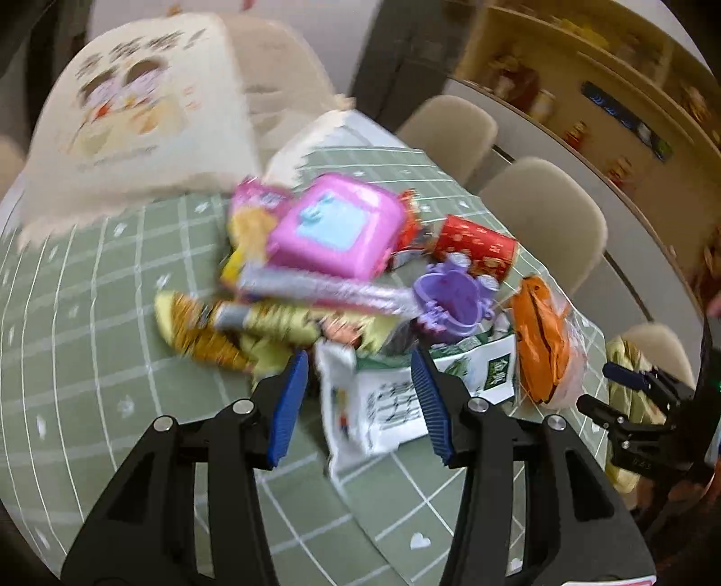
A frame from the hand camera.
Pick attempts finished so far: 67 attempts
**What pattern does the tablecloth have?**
White grid lines with small hearts

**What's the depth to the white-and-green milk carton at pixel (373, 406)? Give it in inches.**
5.8

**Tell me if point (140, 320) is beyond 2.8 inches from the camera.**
yes

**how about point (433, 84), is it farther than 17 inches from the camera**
yes

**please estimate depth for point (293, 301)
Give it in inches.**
6.1

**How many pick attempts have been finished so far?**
67 attempts

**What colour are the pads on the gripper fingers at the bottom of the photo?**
Blue

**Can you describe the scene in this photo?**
A pile of mixed items, including packets, a carton, a can and plastic containers, sits on a cloth-covered table. Chairs stand around the table, a cloth bag with a printed picture is at the back left, and shelves with small items are in the background. Dark gripper fingers with blue pads reach in from the bottom, and part of another dark device shows at the right.

